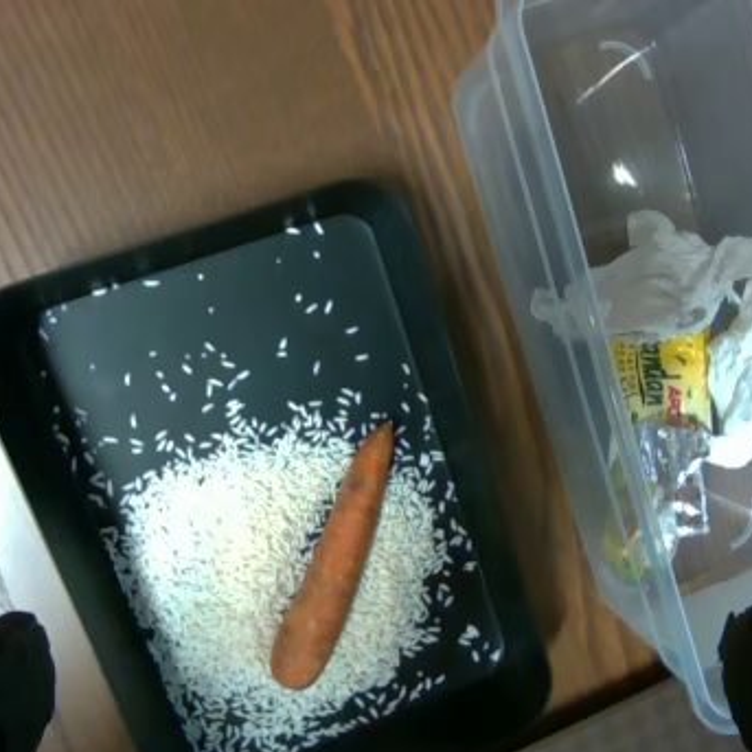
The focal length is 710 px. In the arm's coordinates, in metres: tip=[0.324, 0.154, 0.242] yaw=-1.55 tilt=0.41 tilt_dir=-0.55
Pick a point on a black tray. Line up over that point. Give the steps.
Black tray: pixel (77, 327)
Spot straight below the gripper: (259, 408)
Error right in the image ≈ -0.079 m
Error up in the image ≈ 0.038 m
Image right, in the arm's axes = (cos(yaw), sin(yaw)) = (cos(-1.55), sin(-1.55)) = (0.021, -1.000)
Image up, in the arm's axes = (-sin(yaw), cos(yaw)) = (1.000, 0.021)
Move = error right × image right + error up × image up = -0.079 × (0.021, -1.000) + 0.038 × (1.000, 0.021) = (0.036, 0.080) m
Target = tip + move = (0.324, 0.154) + (0.036, 0.080) = (0.360, 0.234) m
Length of the move = √(0.036² + 0.080²) = 0.088 m
Lined up before the move (within 0.02 m)? 0.088 ≥ 0.02, so no
